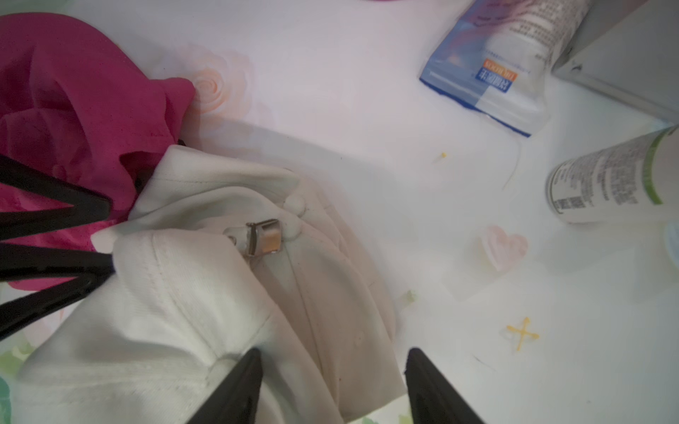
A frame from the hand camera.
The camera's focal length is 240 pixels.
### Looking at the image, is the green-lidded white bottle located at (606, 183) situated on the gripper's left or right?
Right

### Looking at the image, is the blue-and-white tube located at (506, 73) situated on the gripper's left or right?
Right

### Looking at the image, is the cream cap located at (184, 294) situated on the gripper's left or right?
Left

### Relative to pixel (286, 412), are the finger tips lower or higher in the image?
Higher

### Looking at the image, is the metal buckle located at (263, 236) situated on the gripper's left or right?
Left

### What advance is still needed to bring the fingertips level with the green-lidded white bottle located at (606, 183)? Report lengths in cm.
Around 7.9 centimetres

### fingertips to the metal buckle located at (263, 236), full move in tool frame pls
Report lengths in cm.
Left by 3.7 centimetres / up by 2.6 centimetres / forward by 4.3 centimetres

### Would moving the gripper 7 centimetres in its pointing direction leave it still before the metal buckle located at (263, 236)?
No

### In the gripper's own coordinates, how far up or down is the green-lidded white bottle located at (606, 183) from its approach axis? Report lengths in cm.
Up by 4.2 centimetres

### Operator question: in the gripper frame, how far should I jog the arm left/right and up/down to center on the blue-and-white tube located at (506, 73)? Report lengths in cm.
Right by 12.5 centimetres / up by 10.1 centimetres

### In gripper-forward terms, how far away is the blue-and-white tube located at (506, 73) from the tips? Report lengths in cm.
Around 13.8 centimetres

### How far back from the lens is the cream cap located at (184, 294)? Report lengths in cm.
Around 8.7 centimetres

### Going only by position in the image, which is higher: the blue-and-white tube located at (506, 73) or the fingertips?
The blue-and-white tube located at (506, 73)

